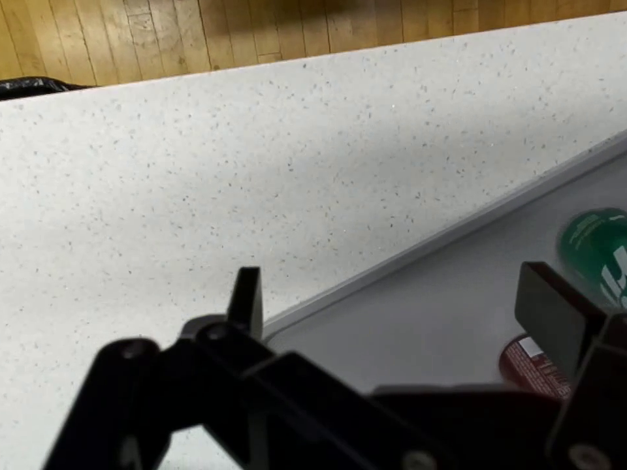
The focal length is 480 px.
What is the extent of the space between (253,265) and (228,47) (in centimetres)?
90.6

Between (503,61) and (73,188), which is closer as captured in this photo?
(503,61)

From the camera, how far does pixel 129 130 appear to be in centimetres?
35.2

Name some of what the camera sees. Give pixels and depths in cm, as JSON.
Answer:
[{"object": "green can", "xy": [616, 255], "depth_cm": 31.2}, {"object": "dark red can", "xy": [524, 366], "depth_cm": 37.8}]

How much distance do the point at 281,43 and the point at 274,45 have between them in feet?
0.06

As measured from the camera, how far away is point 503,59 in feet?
1.10

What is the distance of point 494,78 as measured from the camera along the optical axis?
339 millimetres

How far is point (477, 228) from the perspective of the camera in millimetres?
374

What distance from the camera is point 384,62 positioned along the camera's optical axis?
0.34 metres

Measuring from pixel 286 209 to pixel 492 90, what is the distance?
0.17m

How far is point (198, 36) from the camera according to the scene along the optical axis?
1136 mm

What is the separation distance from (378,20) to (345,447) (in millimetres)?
1179

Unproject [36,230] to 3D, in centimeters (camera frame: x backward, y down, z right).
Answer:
(-38.0, -0.4, -22.4)

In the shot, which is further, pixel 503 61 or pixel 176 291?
pixel 176 291

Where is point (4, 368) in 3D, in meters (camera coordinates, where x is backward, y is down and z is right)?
(-0.426, 0.121, -0.280)

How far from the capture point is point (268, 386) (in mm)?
88

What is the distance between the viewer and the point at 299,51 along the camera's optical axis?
1.14m

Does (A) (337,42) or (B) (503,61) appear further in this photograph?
(A) (337,42)
